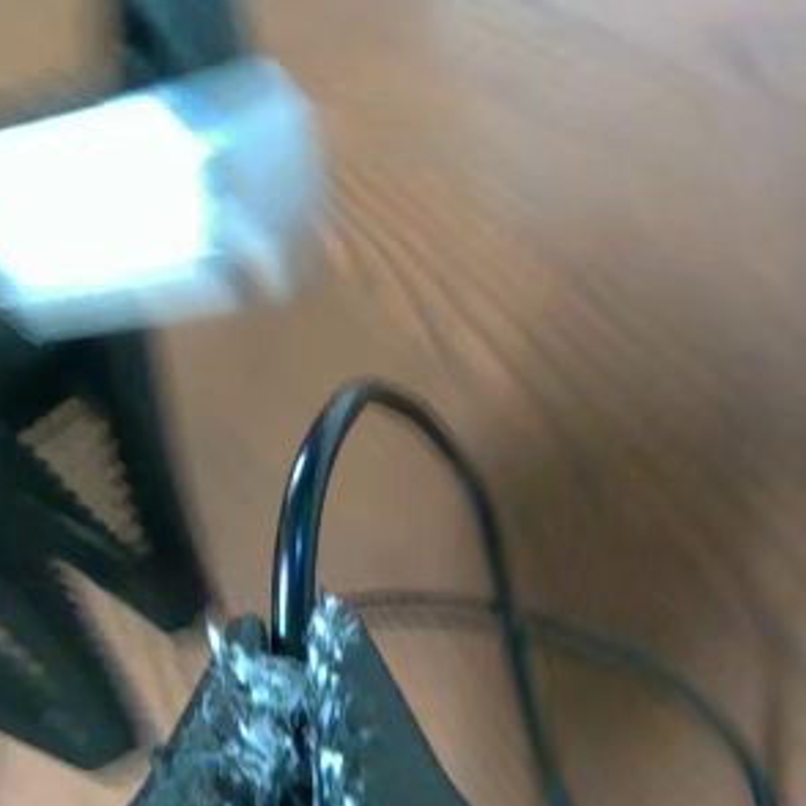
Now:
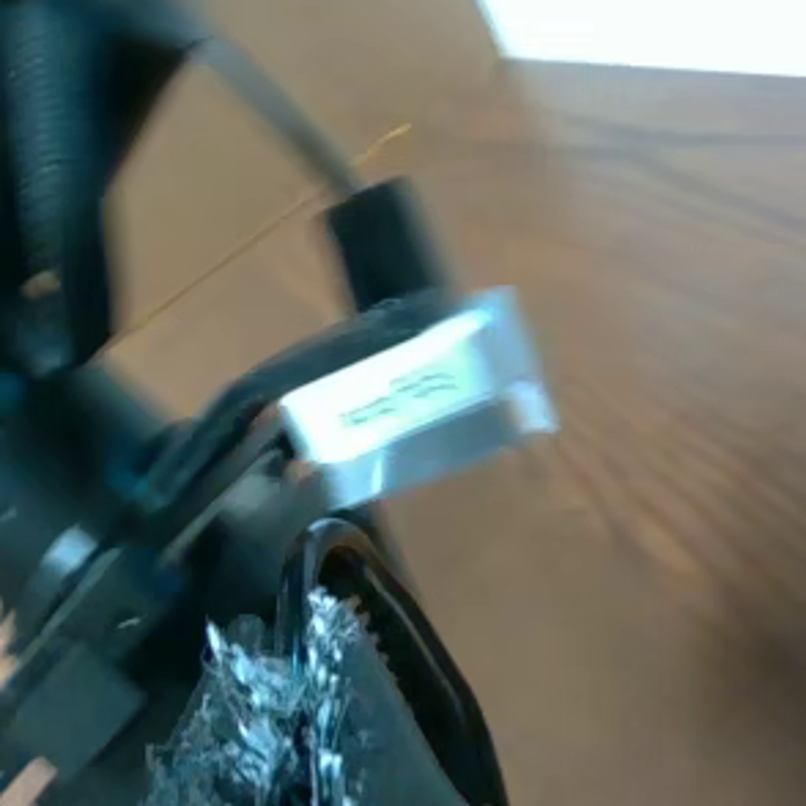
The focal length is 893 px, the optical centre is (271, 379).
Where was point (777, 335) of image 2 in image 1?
[609, 158]
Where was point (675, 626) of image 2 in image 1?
[483, 430]
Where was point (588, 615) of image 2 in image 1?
[400, 420]
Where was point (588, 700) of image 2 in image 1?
[393, 499]
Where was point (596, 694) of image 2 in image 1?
[401, 494]
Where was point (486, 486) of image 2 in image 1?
[311, 294]
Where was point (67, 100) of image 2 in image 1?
moved
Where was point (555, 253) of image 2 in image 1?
[401, 64]
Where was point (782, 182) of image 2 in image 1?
[632, 8]
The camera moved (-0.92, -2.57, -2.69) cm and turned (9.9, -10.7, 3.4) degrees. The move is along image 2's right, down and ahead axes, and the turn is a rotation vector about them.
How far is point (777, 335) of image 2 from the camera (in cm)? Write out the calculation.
In image 1: (609, 158)
Lens distortion: small
Without the rotation = (609, 158) rotated by (-9.9, 10.7, -3.4) degrees = (792, 278)
Parallax in y = 278 − 335 = -57 px
Pixels from centre = 278 − 379 = -101 px
Depth = (focal length × move down − pixels from centre × move ahead) ÷ parallax = (893 × (-2.57) − (-101) × (-2.69)) ÷ (-57) = (-2295.01 − 271.69) ÷ (-57) = -2566.7 ÷ (-57) = 45.0 cm
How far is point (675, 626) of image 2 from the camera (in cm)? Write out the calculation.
In image 1: (483, 430)
Lens distortion: small
Without the rotation = (483, 430) rotated by (-9.9, 10.7, -3.4) degrees = (686, 578)
Parallax in y = 578 − 626 = -48 px
Pixels from centre = 578 − 379 = 199 px
Depth = (focal length × move down − pixels from centre × move ahead) ÷ parallax = (893 × (-2.57) − 199 × (-2.69)) ÷ (-48) = (-2295.01 − (-535.31)) ÷ (-48) = -1759.7 ÷ (-48) = 36.7 cm
